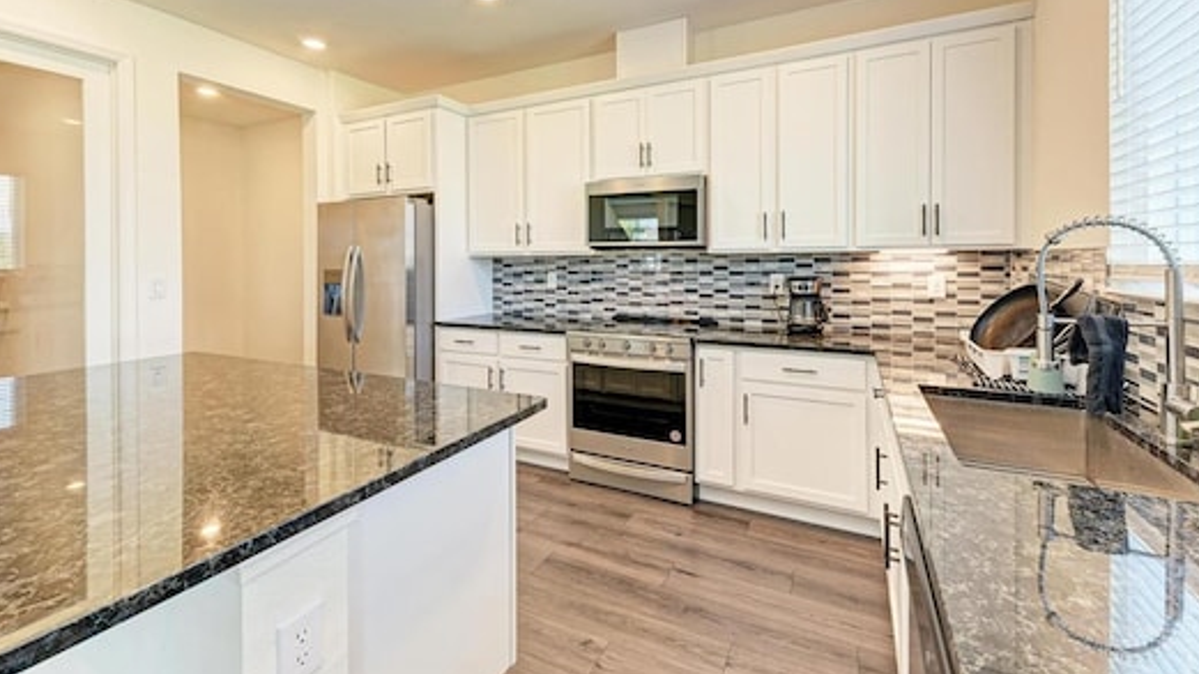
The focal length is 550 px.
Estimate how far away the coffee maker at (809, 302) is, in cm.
297.1
